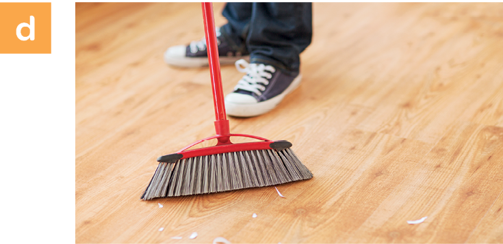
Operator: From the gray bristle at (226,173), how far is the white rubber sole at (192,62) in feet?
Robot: Looks like 1.9 feet.
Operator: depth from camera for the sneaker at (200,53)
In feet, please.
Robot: It's about 5.8 feet away.
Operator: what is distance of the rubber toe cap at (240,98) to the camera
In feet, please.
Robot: Its depth is about 4.9 feet.
